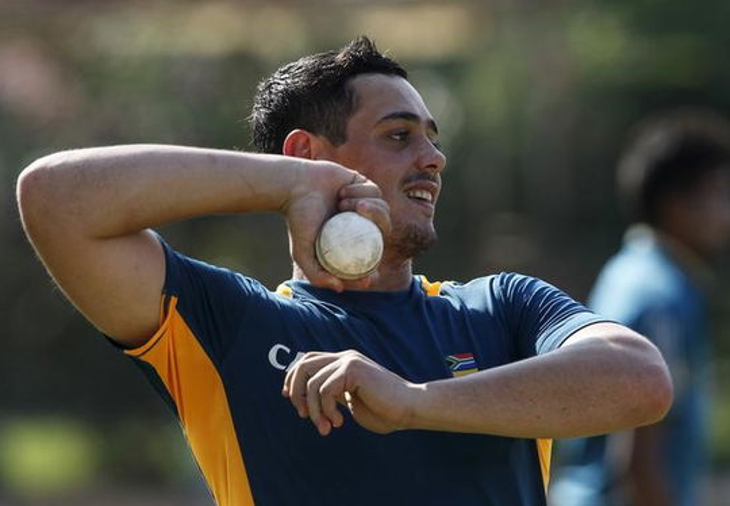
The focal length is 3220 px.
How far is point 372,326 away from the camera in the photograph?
316 inches

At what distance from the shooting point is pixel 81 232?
24.3 ft

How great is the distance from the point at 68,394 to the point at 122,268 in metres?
21.8

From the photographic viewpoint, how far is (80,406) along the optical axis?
2922cm

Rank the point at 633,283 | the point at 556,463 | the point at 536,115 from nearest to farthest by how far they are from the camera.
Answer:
the point at 633,283 < the point at 556,463 < the point at 536,115

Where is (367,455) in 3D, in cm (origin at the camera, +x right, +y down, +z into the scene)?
(0, 47, 754)

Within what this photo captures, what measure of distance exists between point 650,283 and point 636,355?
21.4 feet

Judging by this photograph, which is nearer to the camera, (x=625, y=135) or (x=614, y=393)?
(x=614, y=393)

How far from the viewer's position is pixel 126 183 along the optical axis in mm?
7427

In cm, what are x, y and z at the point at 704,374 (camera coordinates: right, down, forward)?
(151, 54, 1429)

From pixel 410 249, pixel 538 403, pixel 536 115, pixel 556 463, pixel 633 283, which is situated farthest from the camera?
pixel 536 115

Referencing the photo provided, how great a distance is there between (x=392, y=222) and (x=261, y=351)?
65 centimetres

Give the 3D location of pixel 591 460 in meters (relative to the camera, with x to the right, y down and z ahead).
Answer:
(0.99, 0.91, 14.12)

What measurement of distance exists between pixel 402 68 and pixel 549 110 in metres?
20.8

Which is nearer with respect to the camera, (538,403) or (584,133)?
(538,403)

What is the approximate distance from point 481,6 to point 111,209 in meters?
20.2

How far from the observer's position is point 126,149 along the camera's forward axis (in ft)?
24.8

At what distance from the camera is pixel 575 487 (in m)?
14.2

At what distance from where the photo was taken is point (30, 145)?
29177 millimetres

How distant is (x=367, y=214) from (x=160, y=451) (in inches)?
841

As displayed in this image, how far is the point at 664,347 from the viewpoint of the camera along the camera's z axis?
1354cm

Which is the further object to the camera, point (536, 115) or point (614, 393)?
point (536, 115)

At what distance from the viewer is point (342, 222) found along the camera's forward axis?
718 centimetres
